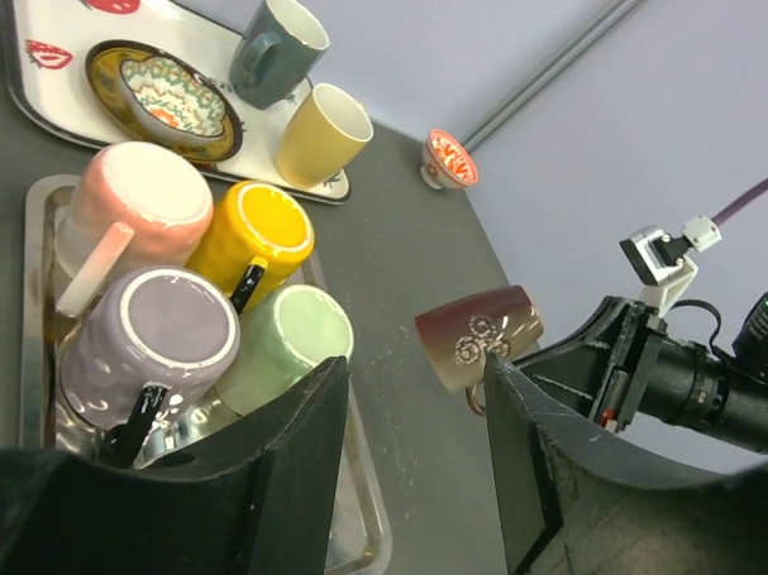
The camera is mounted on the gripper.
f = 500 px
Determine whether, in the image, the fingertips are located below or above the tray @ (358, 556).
Above
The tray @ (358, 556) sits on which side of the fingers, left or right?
Left
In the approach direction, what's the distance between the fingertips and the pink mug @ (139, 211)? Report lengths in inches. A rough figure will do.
7 in
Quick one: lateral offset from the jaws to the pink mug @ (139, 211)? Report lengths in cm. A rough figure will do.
Left: 18 cm
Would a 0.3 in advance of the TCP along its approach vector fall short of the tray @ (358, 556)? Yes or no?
Yes
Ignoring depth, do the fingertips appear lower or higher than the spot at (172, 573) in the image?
Higher
